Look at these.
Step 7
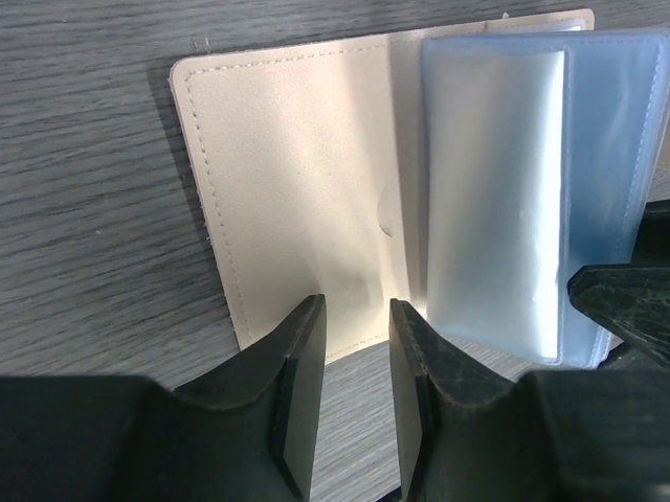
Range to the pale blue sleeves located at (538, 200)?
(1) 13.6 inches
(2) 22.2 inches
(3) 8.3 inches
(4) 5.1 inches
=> 4
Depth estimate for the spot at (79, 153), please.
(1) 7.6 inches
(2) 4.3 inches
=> 2
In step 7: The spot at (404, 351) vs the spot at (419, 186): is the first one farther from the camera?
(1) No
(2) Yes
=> 1
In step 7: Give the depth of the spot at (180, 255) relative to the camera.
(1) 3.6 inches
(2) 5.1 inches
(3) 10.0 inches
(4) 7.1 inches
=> 2
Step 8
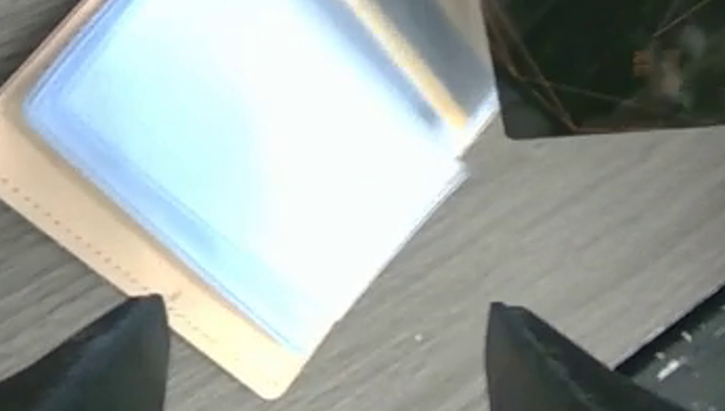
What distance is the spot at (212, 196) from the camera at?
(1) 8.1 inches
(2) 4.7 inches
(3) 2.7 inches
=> 1
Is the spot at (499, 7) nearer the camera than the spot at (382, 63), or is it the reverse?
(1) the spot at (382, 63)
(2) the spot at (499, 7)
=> 2
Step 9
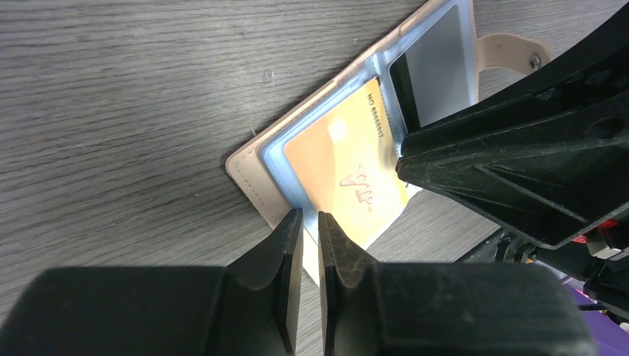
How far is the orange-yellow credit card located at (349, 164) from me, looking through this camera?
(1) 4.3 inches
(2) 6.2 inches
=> 2
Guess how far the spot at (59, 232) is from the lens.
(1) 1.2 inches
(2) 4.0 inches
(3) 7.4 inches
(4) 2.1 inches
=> 2
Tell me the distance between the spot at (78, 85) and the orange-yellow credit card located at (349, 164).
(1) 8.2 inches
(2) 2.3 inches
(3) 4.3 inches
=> 3
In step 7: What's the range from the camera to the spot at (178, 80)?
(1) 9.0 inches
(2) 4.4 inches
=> 2
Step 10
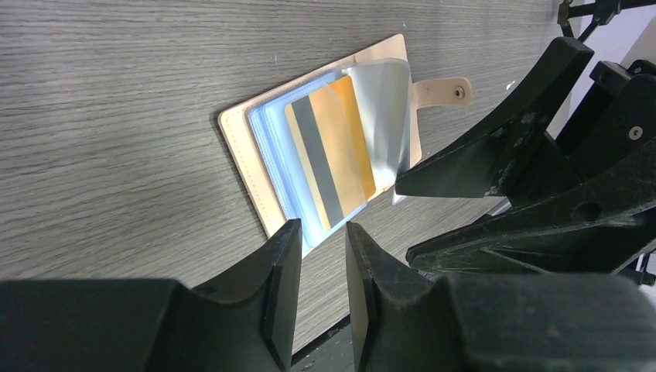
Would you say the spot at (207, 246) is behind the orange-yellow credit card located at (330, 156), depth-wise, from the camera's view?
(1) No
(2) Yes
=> 1
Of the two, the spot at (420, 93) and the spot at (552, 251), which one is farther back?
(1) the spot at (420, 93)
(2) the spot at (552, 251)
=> 1
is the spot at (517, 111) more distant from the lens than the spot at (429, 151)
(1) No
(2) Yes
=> 1
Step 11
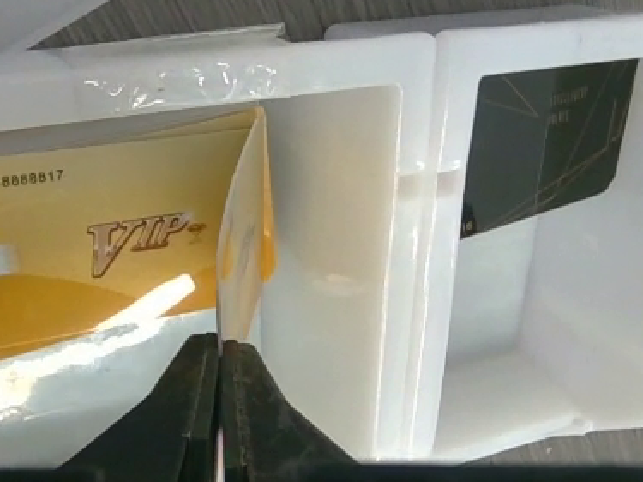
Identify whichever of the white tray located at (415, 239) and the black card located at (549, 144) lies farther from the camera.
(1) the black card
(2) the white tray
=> 1
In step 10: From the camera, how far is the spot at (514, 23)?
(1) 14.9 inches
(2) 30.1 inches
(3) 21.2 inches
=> 1
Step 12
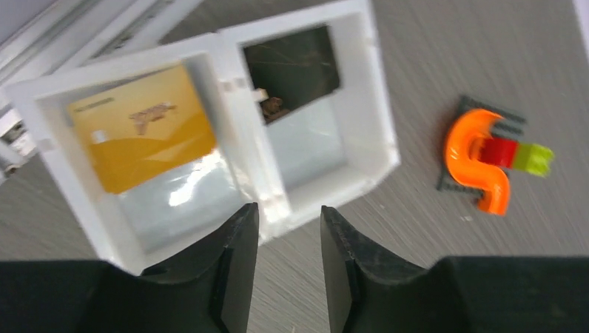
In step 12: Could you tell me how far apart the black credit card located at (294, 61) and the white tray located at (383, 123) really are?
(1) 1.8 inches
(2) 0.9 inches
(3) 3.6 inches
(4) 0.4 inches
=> 3
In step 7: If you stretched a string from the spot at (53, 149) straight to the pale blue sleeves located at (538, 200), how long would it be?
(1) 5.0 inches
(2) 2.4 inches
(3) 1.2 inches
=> 1
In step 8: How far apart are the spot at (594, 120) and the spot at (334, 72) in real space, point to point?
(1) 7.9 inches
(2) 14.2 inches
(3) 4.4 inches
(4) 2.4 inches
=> 4
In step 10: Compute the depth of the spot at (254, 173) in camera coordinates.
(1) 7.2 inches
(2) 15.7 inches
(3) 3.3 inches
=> 1
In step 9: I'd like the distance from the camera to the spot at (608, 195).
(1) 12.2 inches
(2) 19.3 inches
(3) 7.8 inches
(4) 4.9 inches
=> 4
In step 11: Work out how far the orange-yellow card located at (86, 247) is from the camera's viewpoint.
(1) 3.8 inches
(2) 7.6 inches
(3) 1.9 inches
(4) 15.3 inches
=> 2
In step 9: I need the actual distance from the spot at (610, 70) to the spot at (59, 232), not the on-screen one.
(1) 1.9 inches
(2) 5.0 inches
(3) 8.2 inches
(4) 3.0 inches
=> 3
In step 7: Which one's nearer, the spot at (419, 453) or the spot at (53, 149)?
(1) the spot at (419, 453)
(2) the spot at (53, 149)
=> 1
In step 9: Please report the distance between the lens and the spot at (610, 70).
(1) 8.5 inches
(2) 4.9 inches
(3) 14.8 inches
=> 2
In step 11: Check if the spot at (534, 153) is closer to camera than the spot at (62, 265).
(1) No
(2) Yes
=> 1
